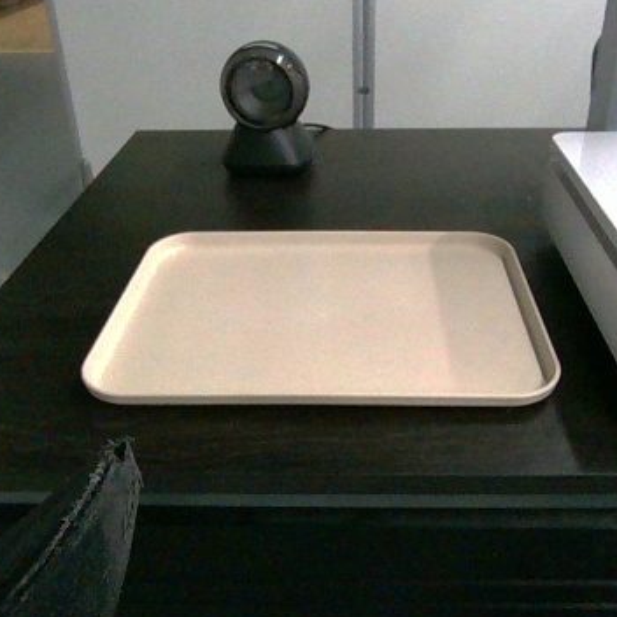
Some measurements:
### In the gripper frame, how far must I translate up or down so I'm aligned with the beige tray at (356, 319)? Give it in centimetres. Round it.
Shift 21 cm down.

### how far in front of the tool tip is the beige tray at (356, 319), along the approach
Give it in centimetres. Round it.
35 cm or so.

